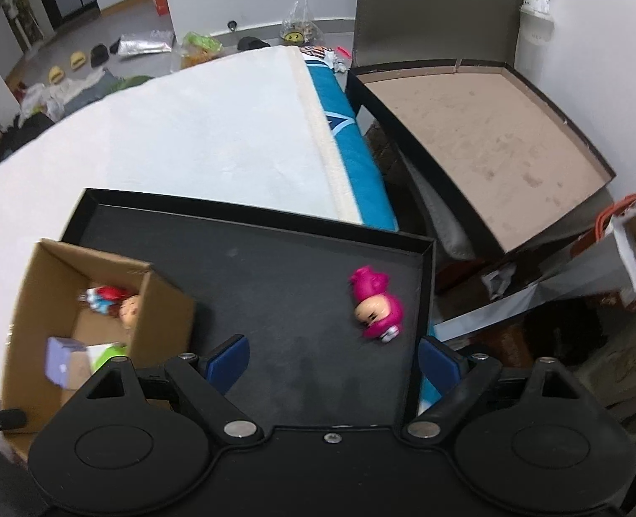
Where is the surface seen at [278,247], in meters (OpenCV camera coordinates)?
(-0.040, -0.011, 0.309)

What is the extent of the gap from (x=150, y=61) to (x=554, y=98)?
160.3 cm

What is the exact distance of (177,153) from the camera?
361 mm

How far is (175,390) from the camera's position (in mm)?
76

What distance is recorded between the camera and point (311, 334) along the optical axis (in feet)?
0.92

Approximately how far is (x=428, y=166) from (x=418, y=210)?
0.248 feet

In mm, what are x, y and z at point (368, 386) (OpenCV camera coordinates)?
(45, 115, 262)

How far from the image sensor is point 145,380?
7.6cm

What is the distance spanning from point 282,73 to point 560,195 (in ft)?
1.54

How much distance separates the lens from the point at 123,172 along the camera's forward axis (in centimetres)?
35.3

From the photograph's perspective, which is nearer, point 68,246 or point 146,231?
point 68,246

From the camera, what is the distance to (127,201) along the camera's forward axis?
1.046 feet

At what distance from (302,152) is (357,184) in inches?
3.00

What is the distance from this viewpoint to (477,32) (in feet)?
1.52

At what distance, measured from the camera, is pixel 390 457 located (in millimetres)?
48

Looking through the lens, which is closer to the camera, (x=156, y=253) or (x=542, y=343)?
(x=156, y=253)

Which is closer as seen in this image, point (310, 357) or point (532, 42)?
point (310, 357)

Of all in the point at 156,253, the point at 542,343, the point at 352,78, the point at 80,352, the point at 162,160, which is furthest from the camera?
the point at 542,343

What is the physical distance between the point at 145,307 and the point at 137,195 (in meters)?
0.17

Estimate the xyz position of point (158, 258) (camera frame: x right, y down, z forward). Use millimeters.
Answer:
(-172, -1, 307)

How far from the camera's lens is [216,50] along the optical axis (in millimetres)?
1046

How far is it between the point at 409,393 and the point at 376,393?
3.0 cm

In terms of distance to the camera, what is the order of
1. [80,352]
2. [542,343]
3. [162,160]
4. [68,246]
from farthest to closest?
[542,343] → [162,160] → [80,352] → [68,246]
